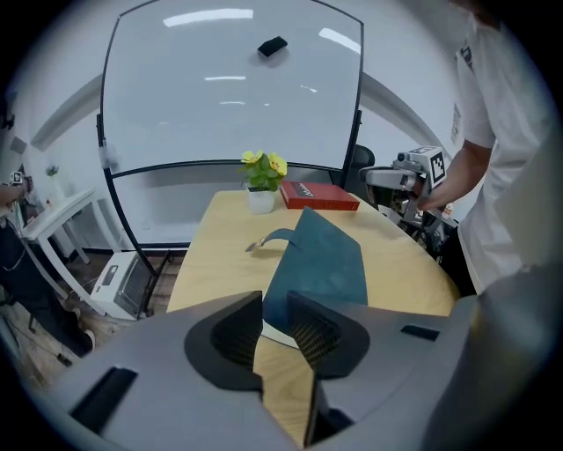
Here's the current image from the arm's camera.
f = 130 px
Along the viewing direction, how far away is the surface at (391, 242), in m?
Approx. 0.307 m.
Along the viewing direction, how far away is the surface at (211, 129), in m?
Approx. 0.416 m.
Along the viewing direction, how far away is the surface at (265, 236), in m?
Approx. 0.284 m.
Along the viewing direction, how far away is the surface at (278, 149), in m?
Approx. 0.520 m.
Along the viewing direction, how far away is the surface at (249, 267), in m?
Approx. 0.215 m.
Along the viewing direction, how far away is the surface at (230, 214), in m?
Approx. 0.348 m.
